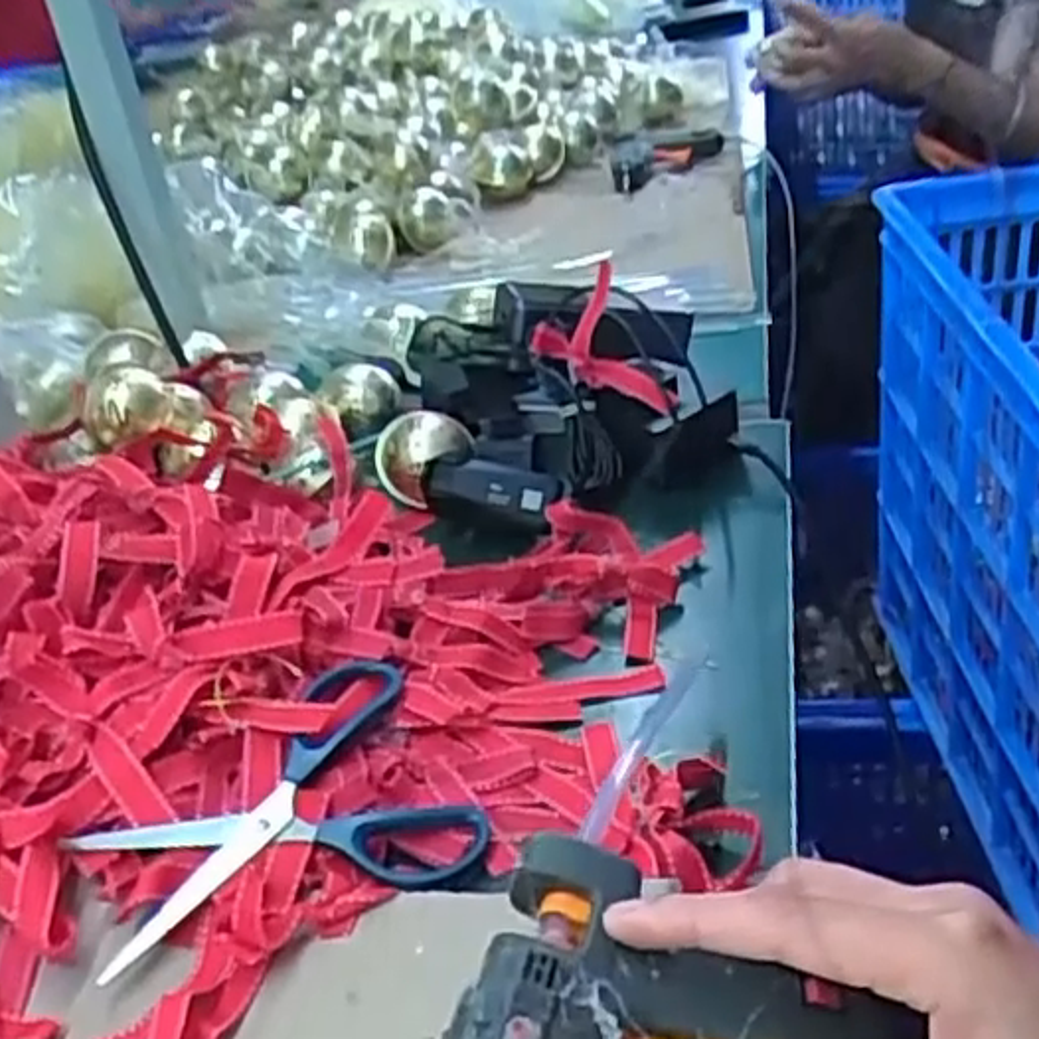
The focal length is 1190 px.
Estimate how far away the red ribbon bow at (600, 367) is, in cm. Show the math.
Edges: (599, 263), (672, 414)
Actual size ≈ 9.8 cm
Size in pixels = √((672 − 599)² + (414 − 263)²) = 168 px
Depth = focal length × actual size / size in pixels = 1190 × 9.8 / 168 = 69.4 cm
